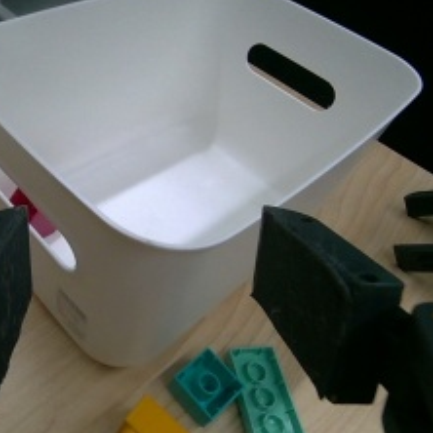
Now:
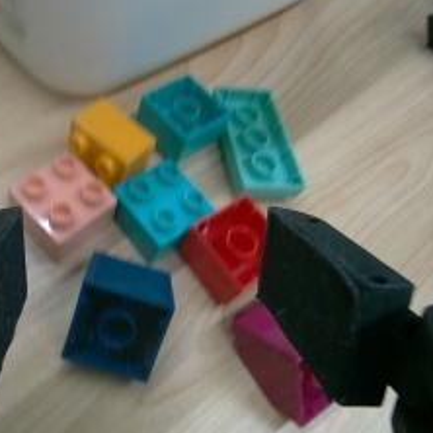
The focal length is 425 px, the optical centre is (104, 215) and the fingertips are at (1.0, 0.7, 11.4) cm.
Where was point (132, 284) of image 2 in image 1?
out of view
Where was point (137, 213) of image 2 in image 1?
out of view
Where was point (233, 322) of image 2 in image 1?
out of view
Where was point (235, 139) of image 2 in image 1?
[248, 397]
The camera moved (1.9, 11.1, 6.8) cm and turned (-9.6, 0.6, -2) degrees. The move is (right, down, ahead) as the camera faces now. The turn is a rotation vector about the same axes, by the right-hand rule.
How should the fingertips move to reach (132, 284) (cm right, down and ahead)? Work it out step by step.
Same point in image 1: out of view, so can't triangulate
Estimated depth ≈ 14.6 cm
Right of the camera = (x - centre x) × depth / focal length = (132 - 104) × 14.6 / 425 = 1.0 cm
Down from the camera = (y - centre y) × depth / focal length = (284 - 215) × 14.6 / 425 = 2.4 cm
Offset = (right, down, depth) - fingertips = (1.0, 2.4, 14.6) - (1.0, 0.7, 11.4) = (0.0, 1.7, 3.2) cm
Would closing now pinch that exact spot? no
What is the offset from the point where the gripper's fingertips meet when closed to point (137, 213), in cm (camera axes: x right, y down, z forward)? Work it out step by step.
Same point in image 1: out of view, so can't triangulate
Estimated depth ≈ 17.1 cm
Right of the camera = (x - centre x) × depth / focal length = (137 - 104) × 17.1 / 425 = 1.3 cm
Down from the camera = (y - centre y) × depth / focal length = (213 - 215) × 17.1 / 425 = -0.1 cm
Offset = (right, down, depth) - fingertips = (1.3, -0.1, 17.1) - (1.0, 0.7, 11.4) = (0.3, -0.8, 5.7) cm
Would closing now pinch that exact spot? no
